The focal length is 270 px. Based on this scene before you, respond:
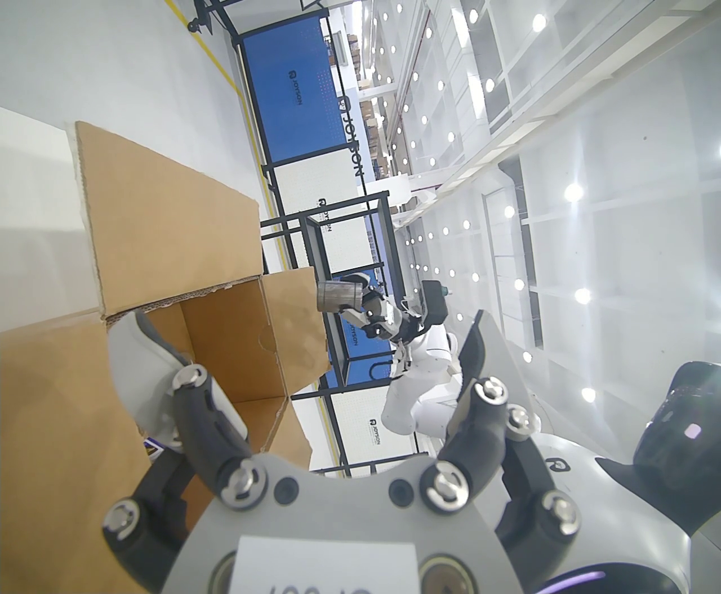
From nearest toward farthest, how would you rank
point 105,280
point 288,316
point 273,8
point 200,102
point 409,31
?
point 105,280, point 288,316, point 200,102, point 273,8, point 409,31

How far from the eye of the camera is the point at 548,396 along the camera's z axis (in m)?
4.44

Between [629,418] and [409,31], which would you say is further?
[409,31]

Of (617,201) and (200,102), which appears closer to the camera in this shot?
(200,102)

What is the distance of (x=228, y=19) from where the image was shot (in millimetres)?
2534

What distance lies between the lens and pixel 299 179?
3017 millimetres

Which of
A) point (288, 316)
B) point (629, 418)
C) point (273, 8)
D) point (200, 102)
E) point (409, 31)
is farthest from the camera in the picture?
point (409, 31)

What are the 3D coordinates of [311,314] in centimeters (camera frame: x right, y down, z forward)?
(-6.5, 2.4, 53.4)

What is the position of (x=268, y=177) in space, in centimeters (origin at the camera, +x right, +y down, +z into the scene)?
(-86.7, -141.6, 303.7)

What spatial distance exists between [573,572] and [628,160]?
4.30 meters

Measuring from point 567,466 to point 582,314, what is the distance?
4501mm

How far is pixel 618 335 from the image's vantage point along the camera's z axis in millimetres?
3251

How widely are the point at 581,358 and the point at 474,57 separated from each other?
15.856 ft

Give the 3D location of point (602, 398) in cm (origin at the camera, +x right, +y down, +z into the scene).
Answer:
(368.6, 138.1, 361.3)

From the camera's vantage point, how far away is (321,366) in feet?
1.83

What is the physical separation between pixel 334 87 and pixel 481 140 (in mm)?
2820

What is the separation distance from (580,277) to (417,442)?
10.531 ft

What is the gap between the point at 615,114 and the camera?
109.72 inches

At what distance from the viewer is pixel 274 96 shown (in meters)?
2.85

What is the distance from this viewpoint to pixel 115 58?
116.2cm

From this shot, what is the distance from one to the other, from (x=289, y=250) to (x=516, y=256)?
3940mm

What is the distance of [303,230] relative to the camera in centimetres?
108.1

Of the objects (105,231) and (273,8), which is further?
(273,8)
